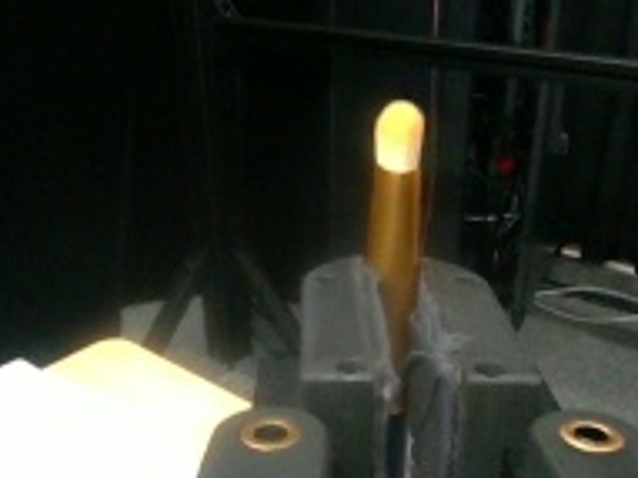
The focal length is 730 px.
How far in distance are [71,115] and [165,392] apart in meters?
0.87

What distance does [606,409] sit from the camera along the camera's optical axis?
5.247 ft

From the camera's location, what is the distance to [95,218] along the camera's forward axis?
1.45 meters

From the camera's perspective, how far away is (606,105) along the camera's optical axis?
2059 millimetres

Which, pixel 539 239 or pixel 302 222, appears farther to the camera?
pixel 539 239

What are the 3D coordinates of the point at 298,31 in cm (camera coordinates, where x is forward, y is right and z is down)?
(131.5, -3.6, -36.5)

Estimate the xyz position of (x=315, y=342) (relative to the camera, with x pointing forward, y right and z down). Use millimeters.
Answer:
(84, 0, 12)

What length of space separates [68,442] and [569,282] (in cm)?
187.4

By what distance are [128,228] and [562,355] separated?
43.03 inches

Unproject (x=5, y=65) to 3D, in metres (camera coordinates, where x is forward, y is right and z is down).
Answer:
(1.195, -0.511, -0.281)

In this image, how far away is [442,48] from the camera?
1136 millimetres

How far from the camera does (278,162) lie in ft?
5.45

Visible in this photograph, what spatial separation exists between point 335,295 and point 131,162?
4.798ft

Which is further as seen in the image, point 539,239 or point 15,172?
point 539,239

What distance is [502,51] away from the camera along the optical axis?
1.07 meters

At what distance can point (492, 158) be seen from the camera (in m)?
1.89

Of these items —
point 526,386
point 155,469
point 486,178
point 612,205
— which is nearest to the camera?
point 526,386

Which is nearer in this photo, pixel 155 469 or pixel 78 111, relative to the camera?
pixel 155 469

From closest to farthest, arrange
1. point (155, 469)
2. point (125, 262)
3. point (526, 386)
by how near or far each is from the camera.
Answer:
point (526, 386), point (155, 469), point (125, 262)

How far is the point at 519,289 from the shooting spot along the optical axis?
1898 millimetres

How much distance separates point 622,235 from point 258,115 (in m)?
1.19

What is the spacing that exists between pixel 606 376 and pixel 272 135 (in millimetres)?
970

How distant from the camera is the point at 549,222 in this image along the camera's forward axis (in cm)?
211.0
